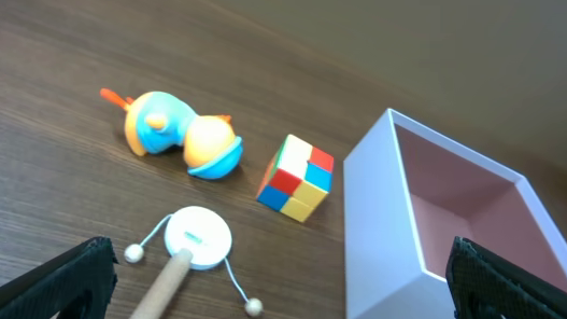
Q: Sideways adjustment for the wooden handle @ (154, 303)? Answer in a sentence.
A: The lateral shift required before the jaws line up with the wooden handle @ (154, 303) is 7.6 cm to the left.
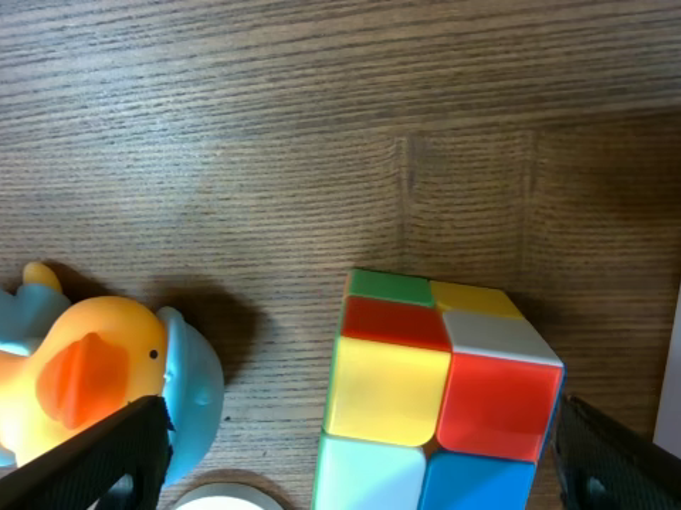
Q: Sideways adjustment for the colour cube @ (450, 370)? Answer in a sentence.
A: The lateral shift required before the jaws line up with the colour cube @ (450, 370) is 2.0 cm to the right.
